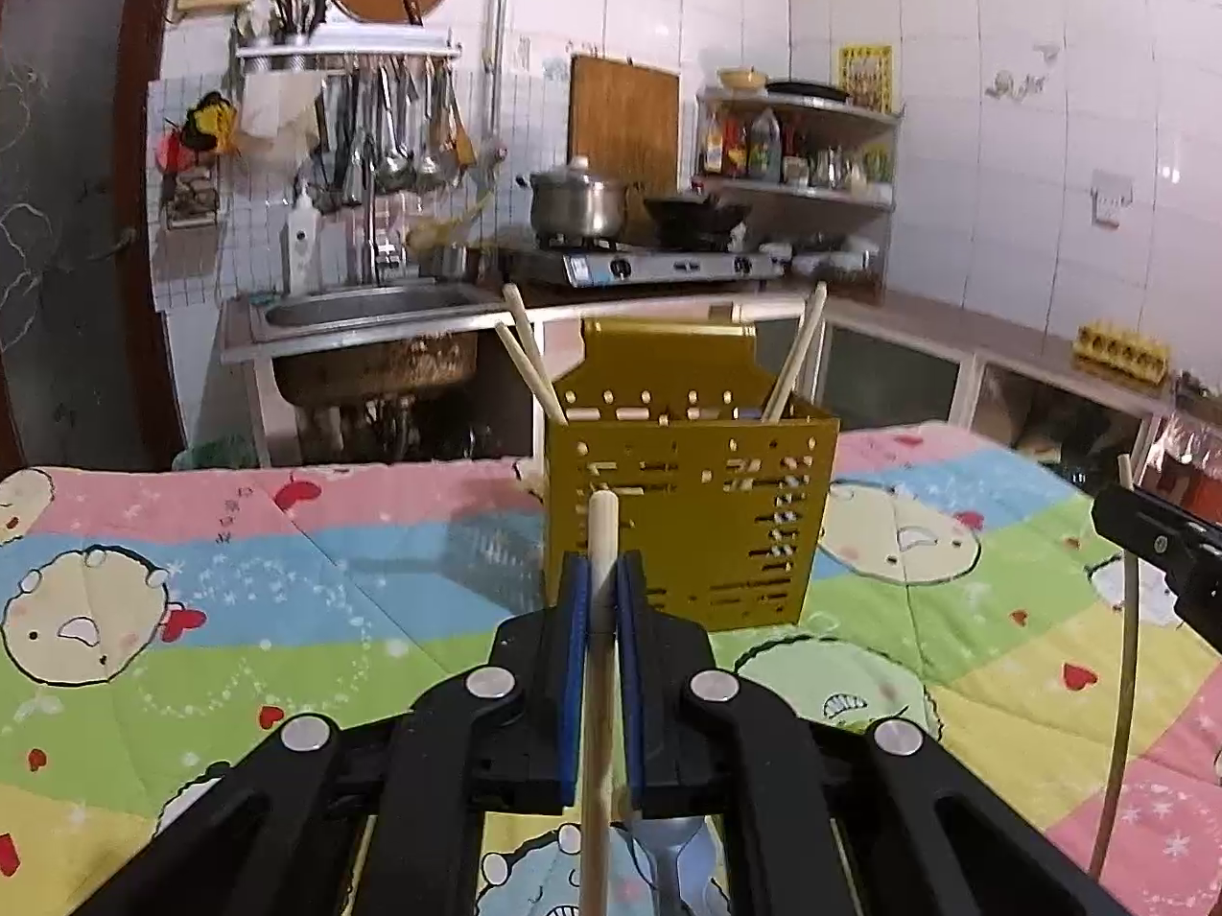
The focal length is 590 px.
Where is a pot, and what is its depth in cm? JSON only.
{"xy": [571, 200], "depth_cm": 135.2}
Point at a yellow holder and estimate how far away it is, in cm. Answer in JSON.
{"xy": [720, 491], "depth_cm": 29.5}
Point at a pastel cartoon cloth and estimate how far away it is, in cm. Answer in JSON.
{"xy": [193, 608], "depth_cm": 29.0}
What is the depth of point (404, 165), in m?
1.339
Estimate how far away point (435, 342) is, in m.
1.146
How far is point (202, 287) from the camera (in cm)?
123.3
